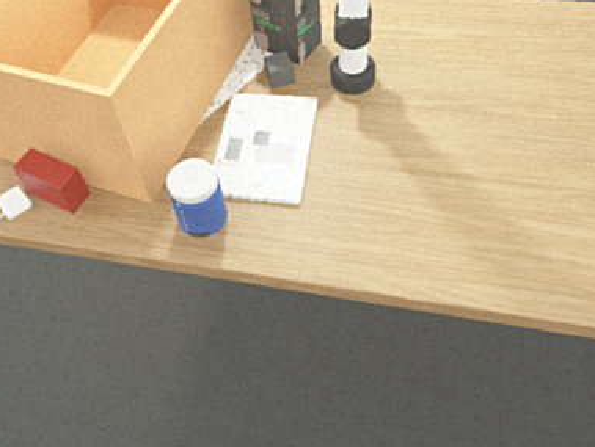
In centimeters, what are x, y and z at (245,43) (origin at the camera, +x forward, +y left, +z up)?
(111.8, 8.9, 30.7)

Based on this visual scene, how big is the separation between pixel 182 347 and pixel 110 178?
2.216 feet

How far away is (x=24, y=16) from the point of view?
3.244 feet

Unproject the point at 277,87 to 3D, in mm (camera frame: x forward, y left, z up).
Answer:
(1061, 34, 218)

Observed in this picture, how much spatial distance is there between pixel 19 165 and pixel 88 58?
0.957ft

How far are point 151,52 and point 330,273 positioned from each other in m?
0.363

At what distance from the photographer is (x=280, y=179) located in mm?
951

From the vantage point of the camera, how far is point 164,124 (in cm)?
91.8

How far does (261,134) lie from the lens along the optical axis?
1000mm

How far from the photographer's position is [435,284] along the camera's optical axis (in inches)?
33.87

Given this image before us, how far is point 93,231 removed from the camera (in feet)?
3.054

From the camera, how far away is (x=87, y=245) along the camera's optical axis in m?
0.918

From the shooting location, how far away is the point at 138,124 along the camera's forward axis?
0.851 meters

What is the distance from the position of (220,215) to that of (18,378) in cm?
87.1

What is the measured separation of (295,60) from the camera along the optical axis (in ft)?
3.556

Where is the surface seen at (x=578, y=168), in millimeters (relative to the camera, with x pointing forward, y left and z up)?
(944, -376, 77)
